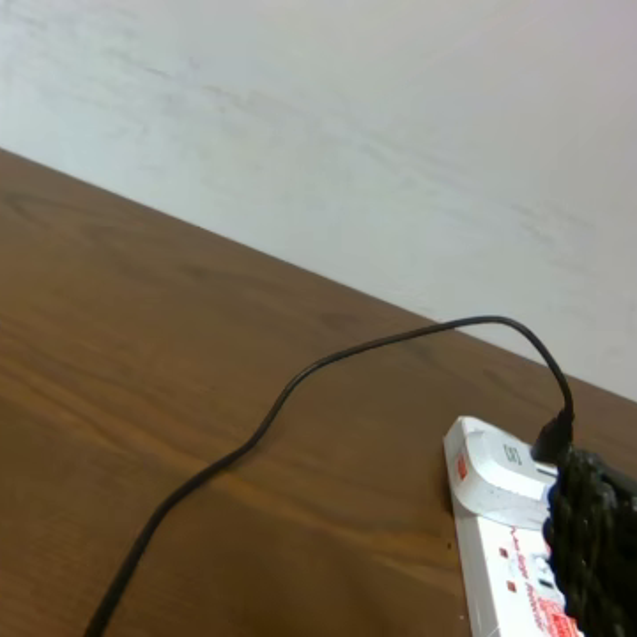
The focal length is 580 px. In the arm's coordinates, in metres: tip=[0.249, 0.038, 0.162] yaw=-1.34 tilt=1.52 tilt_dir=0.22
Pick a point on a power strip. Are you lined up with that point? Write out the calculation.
Power strip: at (498, 483)
Where the gripper would land if lowered vertically: below the image
Offset right in the image ≈ 0.180 m
Offset up in the image ≈ 0.175 m
Image right, in the arm's axes = (cos(yaw), sin(yaw)) = (cos(-1.34), sin(-1.34)) = (0.229, -0.973)
Image up, in the arm's axes = (-sin(yaw), cos(yaw)) = (0.973, 0.229)
Move = offset right × image right + offset up × image up = 0.180 × (0.229, -0.973) + 0.175 × (0.973, 0.229) = (0.211, -0.135) m
Goal = tip + move = (0.249, 0.038) + (0.211, -0.135) = (0.460, -0.097) m
Length of the move = √(0.211² + (-0.135)²) = 0.250 m
Lined up (within 0.02 m)? 0.250 ≥ 0.02, so no
